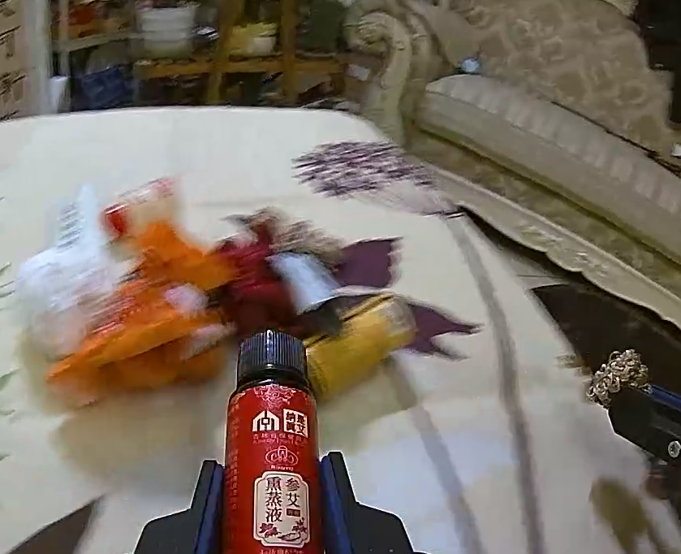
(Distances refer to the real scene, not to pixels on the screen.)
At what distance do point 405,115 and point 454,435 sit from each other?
1.574 metres

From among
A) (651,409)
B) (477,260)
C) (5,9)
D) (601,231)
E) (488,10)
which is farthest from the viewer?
(488,10)

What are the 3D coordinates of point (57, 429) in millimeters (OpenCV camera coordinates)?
(-100, 52, 150)

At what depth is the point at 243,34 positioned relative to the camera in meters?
1.148

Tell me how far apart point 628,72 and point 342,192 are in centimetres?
198.4

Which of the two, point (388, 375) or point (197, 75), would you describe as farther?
point (197, 75)

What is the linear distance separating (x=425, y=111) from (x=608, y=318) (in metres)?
1.246

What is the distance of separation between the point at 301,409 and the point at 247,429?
0.014 meters

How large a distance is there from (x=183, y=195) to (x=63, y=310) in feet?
0.497

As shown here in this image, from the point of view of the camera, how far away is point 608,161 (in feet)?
4.458

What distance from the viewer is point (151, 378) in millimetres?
159

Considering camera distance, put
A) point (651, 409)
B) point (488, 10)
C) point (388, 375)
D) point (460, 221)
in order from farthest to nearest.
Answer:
point (488, 10) → point (460, 221) → point (388, 375) → point (651, 409)

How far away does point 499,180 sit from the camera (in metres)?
1.557

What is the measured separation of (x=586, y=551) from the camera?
0.153 metres

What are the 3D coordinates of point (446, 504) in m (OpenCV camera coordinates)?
(0.040, 0.079, 0.161)

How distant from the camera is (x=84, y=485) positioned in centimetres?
13.7

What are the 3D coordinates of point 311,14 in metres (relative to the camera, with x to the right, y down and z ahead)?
(-0.056, -0.725, 1.231)

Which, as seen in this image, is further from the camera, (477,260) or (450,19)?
(450,19)

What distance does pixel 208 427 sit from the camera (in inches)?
6.59

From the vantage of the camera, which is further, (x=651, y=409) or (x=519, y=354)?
(x=519, y=354)

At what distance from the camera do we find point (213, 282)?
176 millimetres

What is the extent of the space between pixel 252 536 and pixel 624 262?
165.5 cm

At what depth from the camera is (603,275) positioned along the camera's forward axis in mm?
1498
